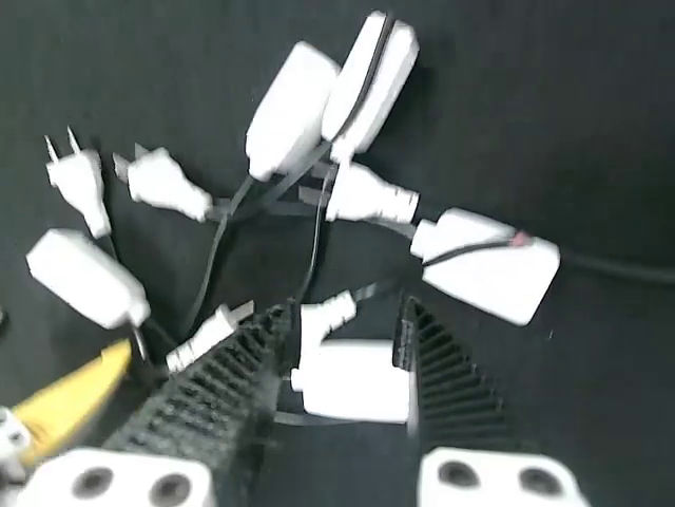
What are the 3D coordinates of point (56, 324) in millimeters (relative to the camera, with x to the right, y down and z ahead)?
(-155, 44, 272)

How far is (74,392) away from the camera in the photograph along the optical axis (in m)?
0.217

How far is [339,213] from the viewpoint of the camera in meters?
0.220

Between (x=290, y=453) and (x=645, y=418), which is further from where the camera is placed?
(x=290, y=453)

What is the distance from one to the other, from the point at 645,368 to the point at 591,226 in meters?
0.064

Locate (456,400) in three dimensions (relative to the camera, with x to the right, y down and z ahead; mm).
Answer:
(24, 30, 92)

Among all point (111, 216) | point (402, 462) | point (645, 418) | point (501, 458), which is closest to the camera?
point (501, 458)

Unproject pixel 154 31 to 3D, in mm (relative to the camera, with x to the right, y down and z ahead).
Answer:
(-90, -110, 245)

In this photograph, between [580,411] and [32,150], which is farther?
[32,150]

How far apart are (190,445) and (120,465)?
0.038ft

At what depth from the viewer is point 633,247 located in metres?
0.200

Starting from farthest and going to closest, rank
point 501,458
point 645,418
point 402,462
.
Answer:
1. point 402,462
2. point 645,418
3. point 501,458

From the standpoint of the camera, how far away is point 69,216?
26.5 cm

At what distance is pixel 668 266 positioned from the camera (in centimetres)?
19.7

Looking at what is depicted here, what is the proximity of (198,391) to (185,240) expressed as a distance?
165 mm

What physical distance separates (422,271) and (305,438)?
0.103m

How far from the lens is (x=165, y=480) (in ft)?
0.240

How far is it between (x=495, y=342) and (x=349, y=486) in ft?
0.332

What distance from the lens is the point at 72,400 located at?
0.214m

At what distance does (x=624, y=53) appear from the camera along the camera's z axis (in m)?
0.195

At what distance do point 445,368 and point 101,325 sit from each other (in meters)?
0.222

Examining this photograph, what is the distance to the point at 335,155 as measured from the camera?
0.211 m
